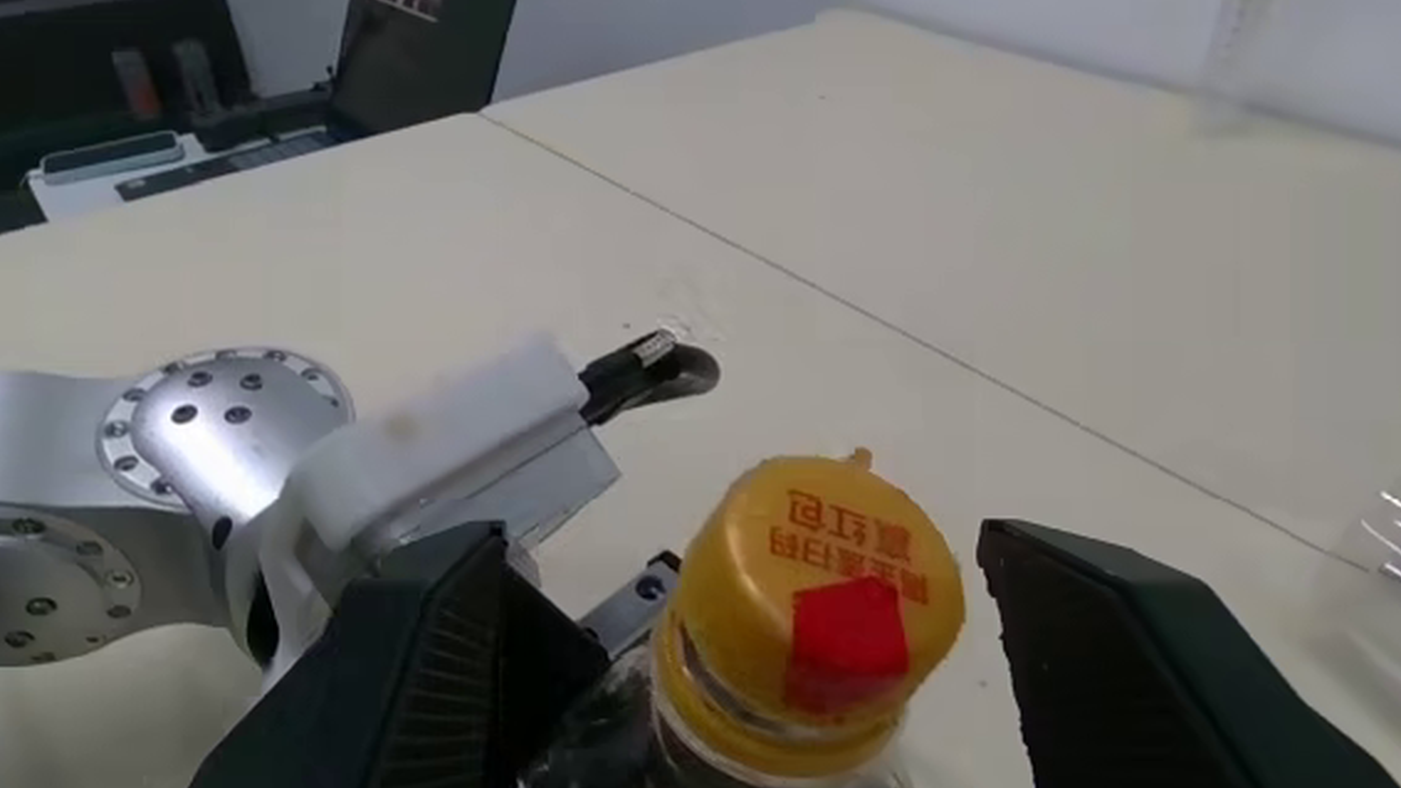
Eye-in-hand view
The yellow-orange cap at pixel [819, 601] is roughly 2.2 centimetres across.
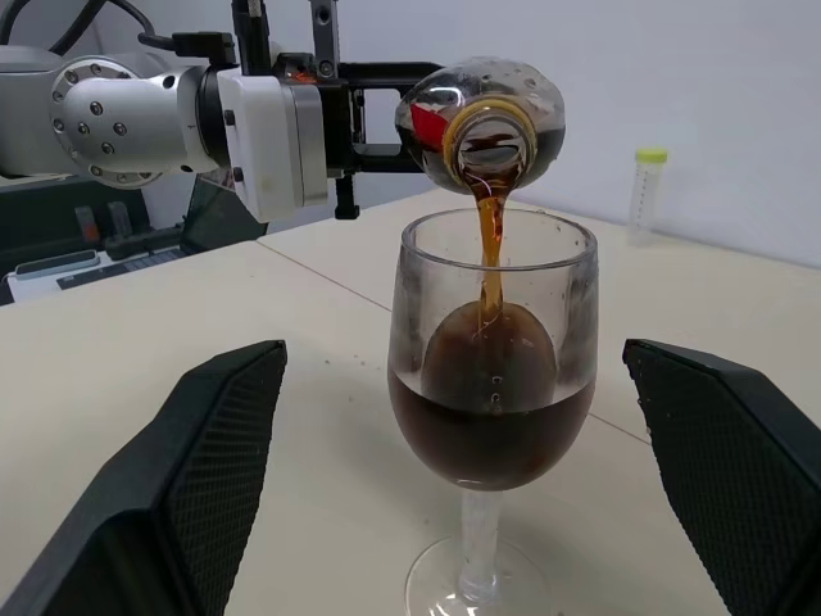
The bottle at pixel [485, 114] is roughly 5.8 centimetres across.
